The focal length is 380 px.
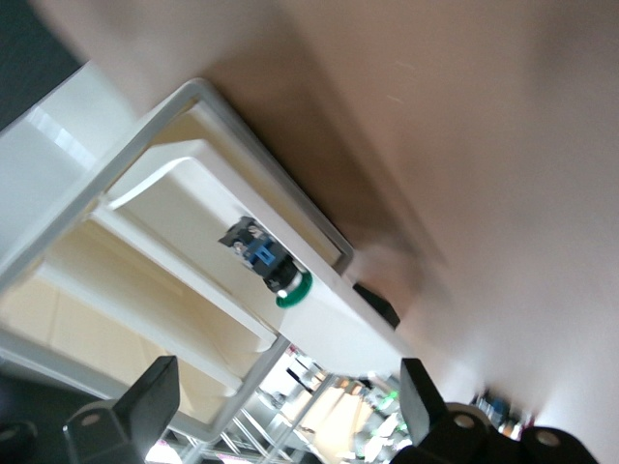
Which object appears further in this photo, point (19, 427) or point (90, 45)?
point (90, 45)

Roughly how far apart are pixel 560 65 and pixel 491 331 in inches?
12.26

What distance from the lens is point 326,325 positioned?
385mm

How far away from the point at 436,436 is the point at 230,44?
0.928ft

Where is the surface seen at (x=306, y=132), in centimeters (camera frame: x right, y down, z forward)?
(-0.5, -8.6, 31.2)

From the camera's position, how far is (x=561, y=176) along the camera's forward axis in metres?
0.171

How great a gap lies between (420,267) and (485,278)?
0.269 feet

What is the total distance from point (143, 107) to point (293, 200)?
38.6cm

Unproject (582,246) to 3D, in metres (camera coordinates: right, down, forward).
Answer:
(0.144, 0.006, 0.197)

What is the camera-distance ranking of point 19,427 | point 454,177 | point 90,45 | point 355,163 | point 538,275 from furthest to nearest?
1. point 90,45
2. point 355,163
3. point 538,275
4. point 454,177
5. point 19,427

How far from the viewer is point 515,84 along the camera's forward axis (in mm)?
150

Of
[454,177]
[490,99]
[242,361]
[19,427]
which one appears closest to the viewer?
[19,427]

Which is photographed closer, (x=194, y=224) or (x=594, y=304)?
(x=594, y=304)

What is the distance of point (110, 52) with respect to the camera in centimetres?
51.0

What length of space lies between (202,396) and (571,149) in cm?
44.2

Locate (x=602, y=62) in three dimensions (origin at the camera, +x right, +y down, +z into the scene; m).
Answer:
(0.096, -0.058, 0.124)

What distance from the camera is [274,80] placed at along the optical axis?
0.916 ft

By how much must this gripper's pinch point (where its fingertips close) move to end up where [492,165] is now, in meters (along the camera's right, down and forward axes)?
(0.105, -0.099, 0.031)

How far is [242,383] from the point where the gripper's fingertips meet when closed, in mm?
328

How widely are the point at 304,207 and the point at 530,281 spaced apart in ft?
0.819

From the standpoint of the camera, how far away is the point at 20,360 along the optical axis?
31.6 centimetres

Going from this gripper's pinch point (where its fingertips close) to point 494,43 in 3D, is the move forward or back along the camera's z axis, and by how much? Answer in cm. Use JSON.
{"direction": "back", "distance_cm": 2.1}

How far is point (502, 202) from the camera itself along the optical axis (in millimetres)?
213

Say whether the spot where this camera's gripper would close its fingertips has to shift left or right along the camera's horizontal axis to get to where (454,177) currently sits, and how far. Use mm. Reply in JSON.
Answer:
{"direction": "right", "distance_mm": 95}

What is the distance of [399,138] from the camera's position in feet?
0.760

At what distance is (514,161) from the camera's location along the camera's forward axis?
0.183 meters

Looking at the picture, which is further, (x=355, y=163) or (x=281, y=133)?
(x=281, y=133)
